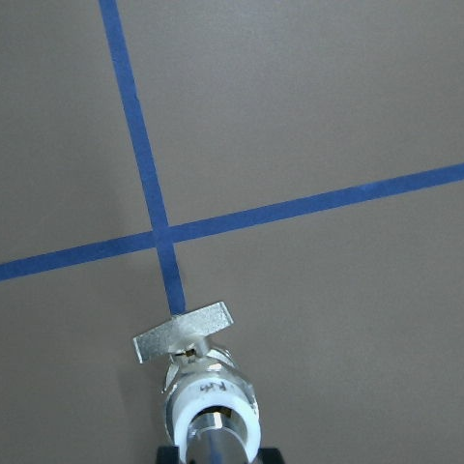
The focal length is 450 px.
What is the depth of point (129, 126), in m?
0.263
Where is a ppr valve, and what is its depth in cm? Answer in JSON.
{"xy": [211, 401], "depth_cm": 17.4}
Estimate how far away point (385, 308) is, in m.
0.268
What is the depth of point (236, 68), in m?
0.265
